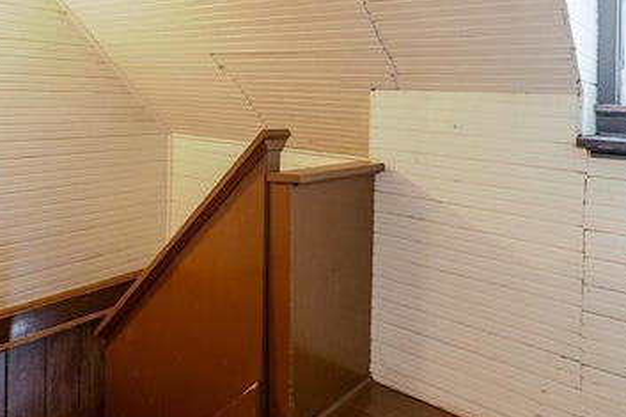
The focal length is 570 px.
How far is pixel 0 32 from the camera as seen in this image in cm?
277

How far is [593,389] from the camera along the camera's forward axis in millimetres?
2182

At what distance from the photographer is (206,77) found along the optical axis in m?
3.06

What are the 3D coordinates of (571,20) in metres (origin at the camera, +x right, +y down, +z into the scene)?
(0.84, -0.62, 1.89)

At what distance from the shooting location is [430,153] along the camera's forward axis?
8.02 feet

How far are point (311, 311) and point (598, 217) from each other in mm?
1083

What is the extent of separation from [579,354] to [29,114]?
281 centimetres

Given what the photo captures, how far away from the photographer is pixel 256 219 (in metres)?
2.14

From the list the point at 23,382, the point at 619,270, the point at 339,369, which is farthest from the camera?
the point at 23,382

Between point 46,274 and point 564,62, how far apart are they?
2851 mm

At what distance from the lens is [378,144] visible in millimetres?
2590

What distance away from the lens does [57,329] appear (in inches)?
128

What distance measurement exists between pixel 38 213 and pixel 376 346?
77.7 inches

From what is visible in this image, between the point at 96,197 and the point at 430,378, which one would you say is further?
the point at 96,197

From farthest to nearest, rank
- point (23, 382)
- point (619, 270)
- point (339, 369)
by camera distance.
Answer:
point (23, 382) → point (339, 369) → point (619, 270)

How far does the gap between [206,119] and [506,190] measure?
192 cm

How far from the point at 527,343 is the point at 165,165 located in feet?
8.32

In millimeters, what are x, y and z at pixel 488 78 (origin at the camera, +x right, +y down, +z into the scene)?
(667, -501, 2203)

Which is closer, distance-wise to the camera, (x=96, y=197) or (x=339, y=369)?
(x=339, y=369)

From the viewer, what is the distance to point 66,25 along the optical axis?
308 cm

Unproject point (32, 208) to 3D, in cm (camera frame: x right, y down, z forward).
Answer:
(-157, 0, 310)

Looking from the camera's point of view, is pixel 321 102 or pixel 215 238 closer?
pixel 215 238

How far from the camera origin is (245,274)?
7.21 ft
